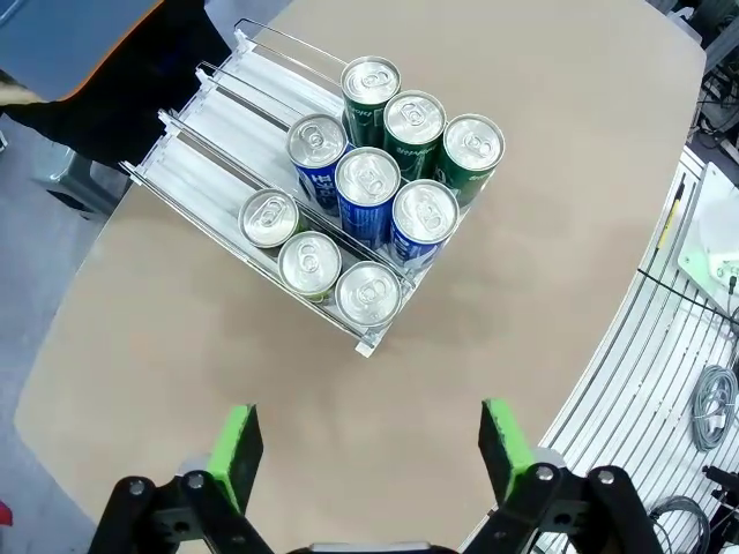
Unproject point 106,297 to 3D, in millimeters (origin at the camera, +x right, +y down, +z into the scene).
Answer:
(-340, 23, 458)

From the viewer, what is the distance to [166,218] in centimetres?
46.7

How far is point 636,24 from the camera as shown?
0.495 m

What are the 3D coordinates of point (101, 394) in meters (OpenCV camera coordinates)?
(-0.349, 0.148, 0.442)

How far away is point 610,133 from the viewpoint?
47.0 centimetres

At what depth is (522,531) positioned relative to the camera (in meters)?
0.074

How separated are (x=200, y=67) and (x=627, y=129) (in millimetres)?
582

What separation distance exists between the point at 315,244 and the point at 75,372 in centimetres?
40.0

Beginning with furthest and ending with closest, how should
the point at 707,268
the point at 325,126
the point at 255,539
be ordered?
1. the point at 707,268
2. the point at 325,126
3. the point at 255,539

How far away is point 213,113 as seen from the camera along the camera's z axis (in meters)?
0.476

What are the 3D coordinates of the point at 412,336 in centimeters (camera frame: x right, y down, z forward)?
(4.5, 6.2, 44.4)

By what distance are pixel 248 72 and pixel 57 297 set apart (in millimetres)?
1470

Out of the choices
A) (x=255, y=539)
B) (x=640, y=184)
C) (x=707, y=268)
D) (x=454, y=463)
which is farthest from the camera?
(x=707, y=268)

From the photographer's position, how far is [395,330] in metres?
0.445

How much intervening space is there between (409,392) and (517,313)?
0.150m

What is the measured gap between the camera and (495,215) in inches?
18.07

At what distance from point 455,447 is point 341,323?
187mm

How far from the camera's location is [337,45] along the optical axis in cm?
49.1

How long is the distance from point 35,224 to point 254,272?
1678mm

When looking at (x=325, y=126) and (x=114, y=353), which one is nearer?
(x=325, y=126)

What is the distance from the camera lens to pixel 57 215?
140.5 centimetres

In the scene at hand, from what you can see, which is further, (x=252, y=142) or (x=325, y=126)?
(x=252, y=142)

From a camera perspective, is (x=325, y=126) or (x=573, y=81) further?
(x=573, y=81)
